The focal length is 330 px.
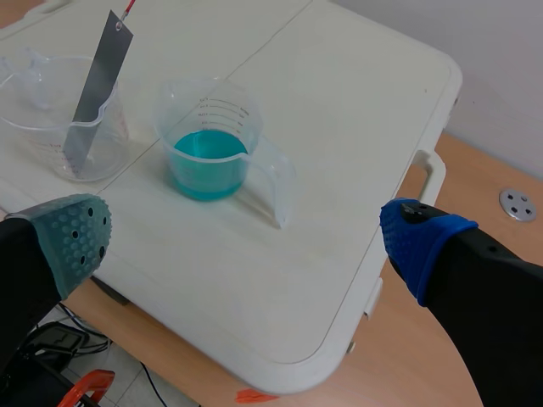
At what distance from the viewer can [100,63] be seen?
283 mm

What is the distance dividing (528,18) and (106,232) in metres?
0.703

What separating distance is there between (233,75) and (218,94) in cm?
14.3

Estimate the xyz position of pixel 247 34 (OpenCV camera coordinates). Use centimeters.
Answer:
(-4.4, -25.0, 49.3)

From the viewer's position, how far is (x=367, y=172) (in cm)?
39.5

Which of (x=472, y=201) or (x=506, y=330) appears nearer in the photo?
(x=506, y=330)

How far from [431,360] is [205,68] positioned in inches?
21.12

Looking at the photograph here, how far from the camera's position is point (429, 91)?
0.488 meters

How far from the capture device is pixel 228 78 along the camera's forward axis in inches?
17.35

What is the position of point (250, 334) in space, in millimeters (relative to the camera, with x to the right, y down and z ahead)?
(-22, 115, 285)

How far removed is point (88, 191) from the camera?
1.075 feet

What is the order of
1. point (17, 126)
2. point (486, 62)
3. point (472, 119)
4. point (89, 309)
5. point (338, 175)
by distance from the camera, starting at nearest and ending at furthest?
point (17, 126) → point (338, 175) → point (89, 309) → point (486, 62) → point (472, 119)

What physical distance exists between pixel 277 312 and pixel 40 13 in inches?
19.95

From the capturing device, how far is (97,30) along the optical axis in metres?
0.447

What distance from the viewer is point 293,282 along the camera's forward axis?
314 millimetres

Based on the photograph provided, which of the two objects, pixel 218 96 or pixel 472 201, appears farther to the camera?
pixel 472 201

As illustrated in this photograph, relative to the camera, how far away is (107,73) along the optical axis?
0.279 meters

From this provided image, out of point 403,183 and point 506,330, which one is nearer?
point 506,330

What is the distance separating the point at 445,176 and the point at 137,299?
2.071ft

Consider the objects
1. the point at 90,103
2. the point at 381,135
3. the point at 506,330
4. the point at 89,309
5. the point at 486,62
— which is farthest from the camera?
the point at 486,62

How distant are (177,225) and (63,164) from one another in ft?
0.394

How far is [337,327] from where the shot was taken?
29.9 cm

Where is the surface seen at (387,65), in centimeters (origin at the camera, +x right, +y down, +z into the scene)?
(16.9, -20.7, 50.3)
